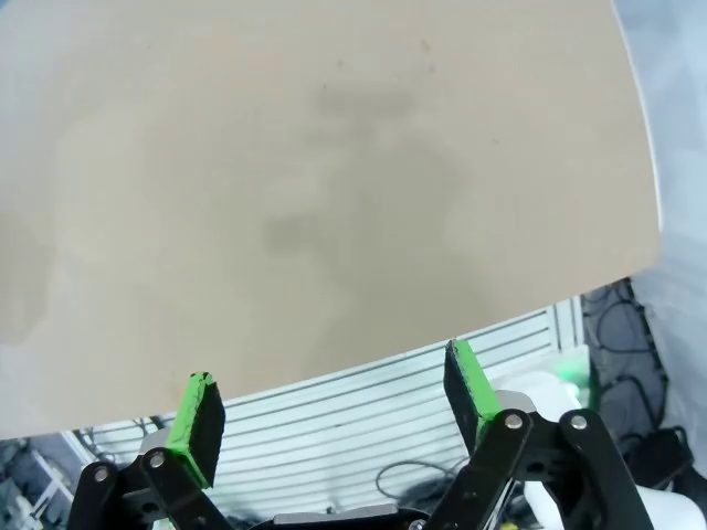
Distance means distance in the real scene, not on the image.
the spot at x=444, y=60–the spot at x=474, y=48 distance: 3 cm
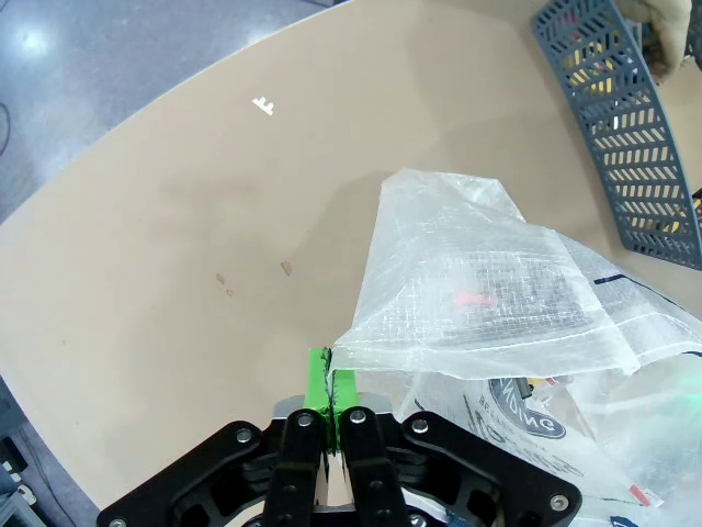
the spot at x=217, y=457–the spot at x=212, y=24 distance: 132 cm
